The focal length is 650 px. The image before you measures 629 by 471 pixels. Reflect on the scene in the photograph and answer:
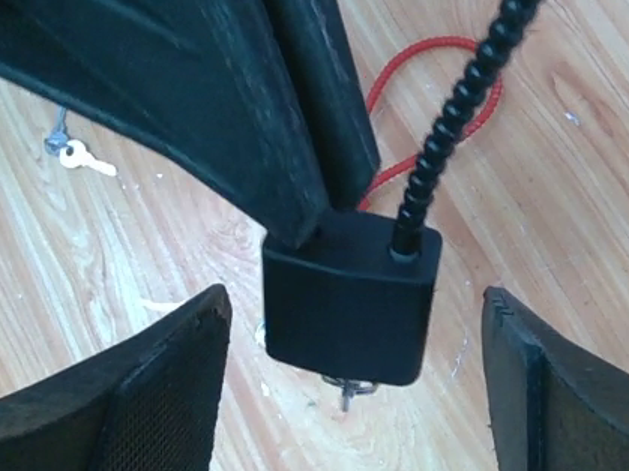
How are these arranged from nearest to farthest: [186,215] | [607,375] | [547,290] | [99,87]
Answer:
[607,375]
[99,87]
[547,290]
[186,215]

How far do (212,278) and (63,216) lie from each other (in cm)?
9.6

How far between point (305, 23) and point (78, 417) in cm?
6.5

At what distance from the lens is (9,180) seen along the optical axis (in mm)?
395

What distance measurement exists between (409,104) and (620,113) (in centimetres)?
11.5

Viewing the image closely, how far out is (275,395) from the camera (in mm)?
345

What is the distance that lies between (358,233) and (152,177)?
0.274 m

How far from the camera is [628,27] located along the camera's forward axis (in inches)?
13.24

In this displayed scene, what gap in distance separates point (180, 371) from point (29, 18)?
0.068 m

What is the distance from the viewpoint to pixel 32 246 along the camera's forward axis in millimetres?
385

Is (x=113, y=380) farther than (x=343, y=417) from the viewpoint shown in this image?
No

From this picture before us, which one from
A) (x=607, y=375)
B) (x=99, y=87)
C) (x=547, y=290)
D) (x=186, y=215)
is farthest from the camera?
(x=186, y=215)

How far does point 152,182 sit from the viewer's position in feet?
1.237

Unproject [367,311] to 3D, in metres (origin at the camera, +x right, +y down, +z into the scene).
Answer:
(0.010, 0.014, 0.123)

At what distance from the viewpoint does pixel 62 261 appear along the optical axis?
0.380 meters

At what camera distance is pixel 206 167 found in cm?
11.6

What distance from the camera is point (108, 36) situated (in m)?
0.110

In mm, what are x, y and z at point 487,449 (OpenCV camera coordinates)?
(87, 108, 320)

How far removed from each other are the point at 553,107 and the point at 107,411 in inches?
12.22

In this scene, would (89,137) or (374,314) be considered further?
(89,137)

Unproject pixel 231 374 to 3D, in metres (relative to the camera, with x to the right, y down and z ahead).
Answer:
(-0.043, 0.073, 0.351)

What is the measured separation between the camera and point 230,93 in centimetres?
10.1

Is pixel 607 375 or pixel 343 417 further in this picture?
pixel 343 417
